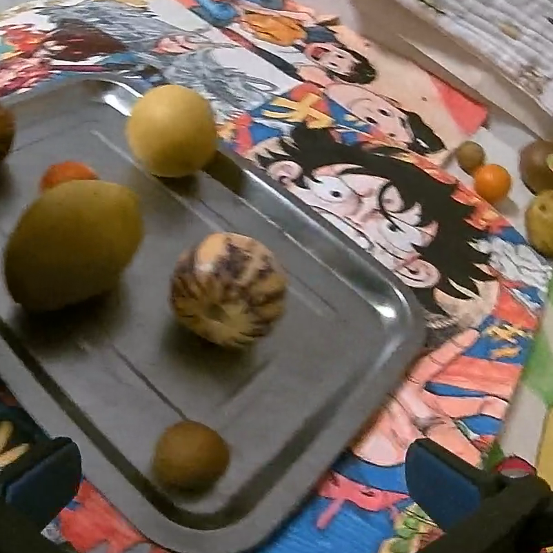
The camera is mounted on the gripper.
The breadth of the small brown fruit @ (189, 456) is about 3 cm.
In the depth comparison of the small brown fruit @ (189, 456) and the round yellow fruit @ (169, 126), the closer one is the small brown fruit.
